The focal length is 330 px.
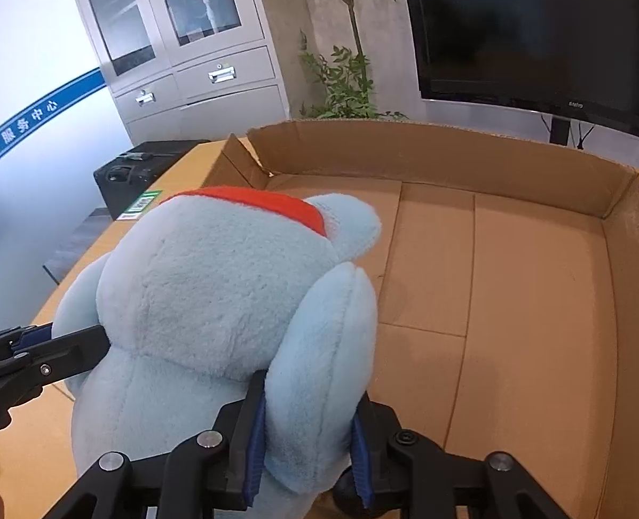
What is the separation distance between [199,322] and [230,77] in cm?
108.1

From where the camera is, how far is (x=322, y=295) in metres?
0.10

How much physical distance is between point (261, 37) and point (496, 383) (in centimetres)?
104.2

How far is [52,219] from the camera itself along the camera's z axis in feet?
3.33

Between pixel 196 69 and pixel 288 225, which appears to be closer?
pixel 288 225

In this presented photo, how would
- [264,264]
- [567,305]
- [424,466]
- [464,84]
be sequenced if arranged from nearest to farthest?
[424,466], [264,264], [567,305], [464,84]

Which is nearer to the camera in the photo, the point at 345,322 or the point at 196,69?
the point at 345,322

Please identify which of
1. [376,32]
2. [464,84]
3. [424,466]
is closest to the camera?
[424,466]

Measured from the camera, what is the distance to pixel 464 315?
26.5cm

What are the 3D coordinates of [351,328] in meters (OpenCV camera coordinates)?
(0.009, 0.020, 0.093)

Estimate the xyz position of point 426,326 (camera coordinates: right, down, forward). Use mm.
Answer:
(94, 57, 270)

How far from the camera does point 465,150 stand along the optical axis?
0.29 m

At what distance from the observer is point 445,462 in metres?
0.06

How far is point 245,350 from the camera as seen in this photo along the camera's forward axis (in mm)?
105

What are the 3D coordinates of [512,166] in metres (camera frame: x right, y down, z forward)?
(0.198, -0.099, 0.285)

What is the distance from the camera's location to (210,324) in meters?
0.11

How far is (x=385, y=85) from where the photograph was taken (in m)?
1.19

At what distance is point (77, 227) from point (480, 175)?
1.49 metres

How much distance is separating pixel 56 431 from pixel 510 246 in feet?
1.98

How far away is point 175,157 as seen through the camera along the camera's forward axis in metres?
0.94

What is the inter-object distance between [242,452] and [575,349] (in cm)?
29.7

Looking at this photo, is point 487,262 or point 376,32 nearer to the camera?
point 487,262

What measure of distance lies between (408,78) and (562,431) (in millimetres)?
1304
